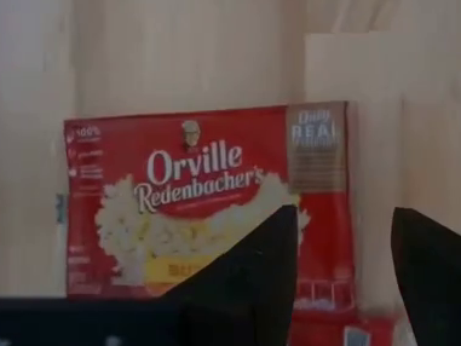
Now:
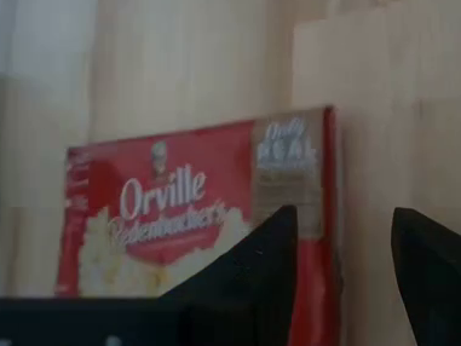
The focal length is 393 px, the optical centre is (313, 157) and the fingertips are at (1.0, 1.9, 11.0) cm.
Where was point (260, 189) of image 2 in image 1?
[296, 159]
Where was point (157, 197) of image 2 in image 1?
[190, 165]
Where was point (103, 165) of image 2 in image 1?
[120, 138]
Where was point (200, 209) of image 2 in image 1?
[237, 174]
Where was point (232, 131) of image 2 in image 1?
[267, 114]
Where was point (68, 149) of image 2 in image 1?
[64, 122]
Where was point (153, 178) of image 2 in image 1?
[183, 150]
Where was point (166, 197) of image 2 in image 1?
[199, 165]
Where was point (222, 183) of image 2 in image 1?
[259, 154]
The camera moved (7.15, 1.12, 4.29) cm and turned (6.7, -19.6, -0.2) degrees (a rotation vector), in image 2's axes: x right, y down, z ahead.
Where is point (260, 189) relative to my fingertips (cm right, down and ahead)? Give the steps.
In image 1: (296, 159)
Lens distortion: small
Corrected for the turn = (296, 159) rotated by (-6.7, 19.6, 0.2) degrees = (435, 207)
Parallax in x = 435 − 260 = 175 px
Pixels from centre = 435 − 313 = 122 px
Depth = (focal length × move right − pixels from centre × move ahead) ÷ parallax = (393 × 7.15 − 122 × 4.29) ÷ 175 = (2809.95 − 523.38) ÷ 175 = 2286.57 ÷ 175 = 13.1 cm
Right of the camera = (x − centre x) × depth ÷ focal length = (260 − 313) × 13.1 ÷ 393 = -1.8 cm
Down from the camera = (y − centre y) × depth ÷ focal length = (189 − 157) × 13.1 ÷ 393 = 1.1 cm
Offset = (right, down, depth) − fingertips = (-1.8, 1.1, 13.1) − (1.0, 1.9, 11.0) = (-2.8, -0.8, 2.1) cm
Between the fingers? no
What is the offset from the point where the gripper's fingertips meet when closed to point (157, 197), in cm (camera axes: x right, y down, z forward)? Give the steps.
In image 1: (190, 165)
Lens distortion: small
Corrected for the turn = (190, 165) rotated by (-6.7, 19.6, 0.2) degrees = (328, 210)
Parallax in x = 328 − 157 = 171 px
Pixels from centre = 328 − 313 = 15 px
Depth = (focal length × move right − pixels from centre × move ahead) ÷ parallax = (393 × 7.15 − 15 × 4.29) ÷ 171 = (2809.95 − 64.35) ÷ 171 = 2745.6 ÷ 171 = 16.1 cm
Right of the camera = (x − centre x) × depth ÷ focal length = (157 − 313) × 16.1 ÷ 393 = -6.4 cm
Down from the camera = (y − centre y) × depth ÷ focal length = (197 − 157) × 16.1 ÷ 393 = 1.6 cm
Offset = (right, down, depth) − fingertips = (-6.4, 1.6, 16.1) − (1.0, 1.9, 11.0) = (-7.4, -0.3, 5.1) cm
Between the fingers? no
